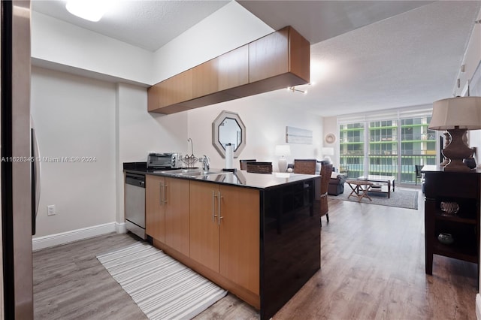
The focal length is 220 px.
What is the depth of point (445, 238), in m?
2.09
